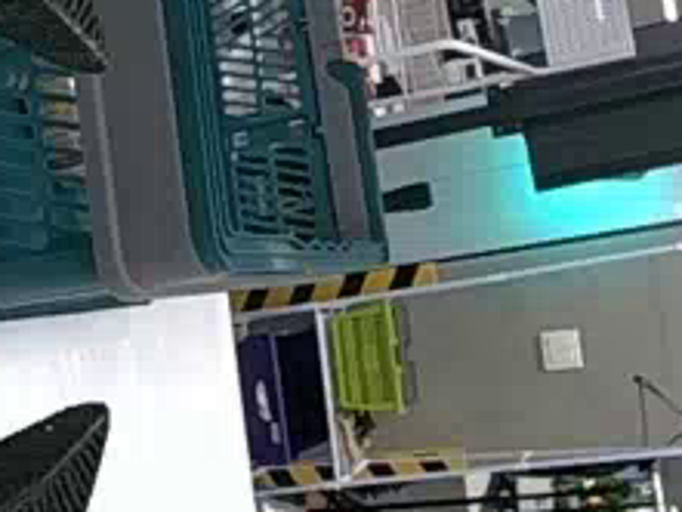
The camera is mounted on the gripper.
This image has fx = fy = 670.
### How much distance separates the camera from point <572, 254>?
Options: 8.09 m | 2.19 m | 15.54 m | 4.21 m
2.19 m

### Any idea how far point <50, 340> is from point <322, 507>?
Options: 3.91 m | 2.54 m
2.54 m

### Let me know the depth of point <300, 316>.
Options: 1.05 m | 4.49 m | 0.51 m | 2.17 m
2.17 m

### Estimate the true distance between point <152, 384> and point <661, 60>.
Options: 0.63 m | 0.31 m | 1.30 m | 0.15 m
1.30 m

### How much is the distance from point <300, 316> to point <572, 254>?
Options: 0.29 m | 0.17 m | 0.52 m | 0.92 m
0.92 m

